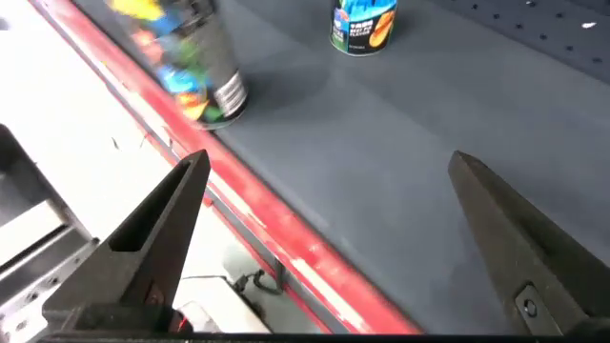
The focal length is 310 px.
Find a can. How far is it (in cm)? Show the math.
Location: (363, 17)
Opposite edges: (332, 27), (392, 27)
Size in the image = 392 - 332 = 60 px
Physical size: about 6.0 cm
Distance from the camera = focal length * physical size / size in the image = 310 * 6.0 / 60 = 31.0 cm
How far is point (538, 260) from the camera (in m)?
0.074
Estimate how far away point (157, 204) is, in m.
0.093
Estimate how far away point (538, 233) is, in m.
0.084
